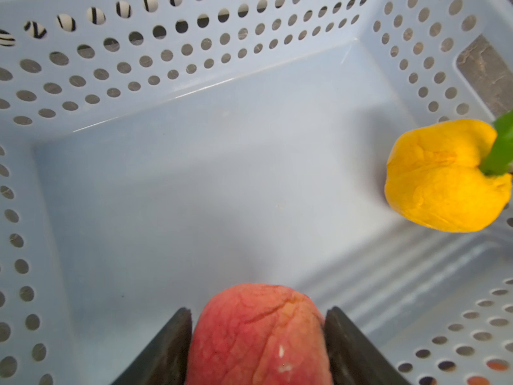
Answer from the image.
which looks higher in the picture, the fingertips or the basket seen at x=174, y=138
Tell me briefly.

In the picture, the basket seen at x=174, y=138 appears higher than the fingertips.

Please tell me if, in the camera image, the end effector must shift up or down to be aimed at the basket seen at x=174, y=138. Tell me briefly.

Up, in its own frame.

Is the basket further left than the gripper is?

Yes

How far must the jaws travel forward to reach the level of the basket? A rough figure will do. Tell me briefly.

It's 4 inches.

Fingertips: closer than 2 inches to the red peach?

Yes

